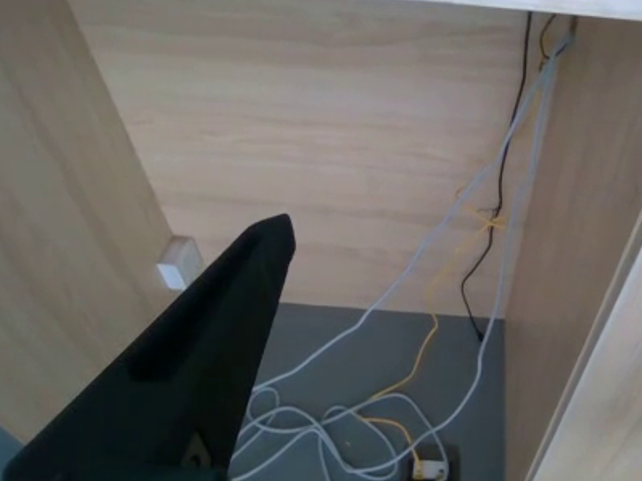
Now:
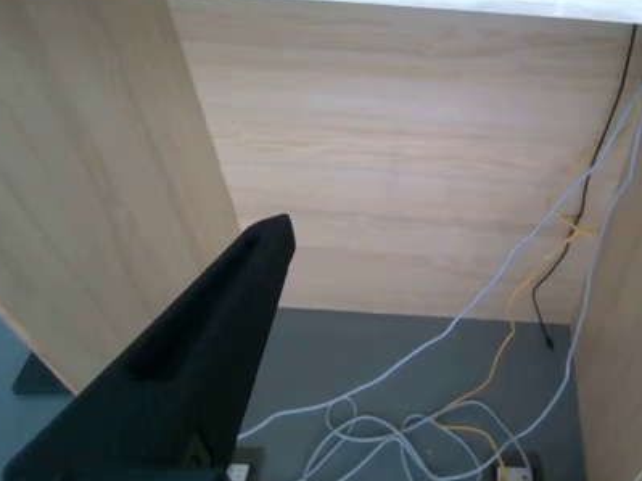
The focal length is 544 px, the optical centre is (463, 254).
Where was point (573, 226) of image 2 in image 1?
[487, 218]
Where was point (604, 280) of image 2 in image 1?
[521, 274]
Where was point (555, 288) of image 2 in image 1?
[482, 282]
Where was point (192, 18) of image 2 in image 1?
[87, 0]
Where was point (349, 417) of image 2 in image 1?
[271, 408]
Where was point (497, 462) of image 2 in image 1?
[412, 454]
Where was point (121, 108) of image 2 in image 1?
out of view
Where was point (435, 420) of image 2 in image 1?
[356, 412]
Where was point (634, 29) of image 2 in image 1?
[529, 19]
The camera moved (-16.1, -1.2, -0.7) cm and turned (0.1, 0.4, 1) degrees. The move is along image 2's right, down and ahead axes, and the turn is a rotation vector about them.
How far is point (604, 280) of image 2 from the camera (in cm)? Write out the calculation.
Same point in image 1: (521, 274)
Lens distortion: small
Without the rotation = (521, 274) rotated by (-0.1, -0.4, -1) degrees = (518, 274)
Parallax in x = 518 − 604 = -86 px
Pixels from centre = 518 − 463 = 55 px
Depth = (focal length × move right − pixels from centre × move ahead) / parallax = (544 × (-16.1) − 55 × (-0.7)) / (-86) = (-8758.4 − (-38.5)) / (-86) = -8719.9 / (-86) = 101.4 cm
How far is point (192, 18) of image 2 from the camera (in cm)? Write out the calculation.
Same point in image 1: (87, 0)
Lens distortion: small
Without the rotation = (87, 0) rotated by (-0.1, -0.4, -1) degrees = (77, 7)
Parallax in x = 77 − 192 = -115 px
Pixels from centre = 77 − 463 = -386 px
Depth = (focal length × move right − pixels from centre × move ahead) / parallax = (544 × (-16.1) − (-386) × (-0.7)) / (-115) = (-8758.4 − 270.2) / (-115) = -9028.6 / (-115) = 78.5 cm
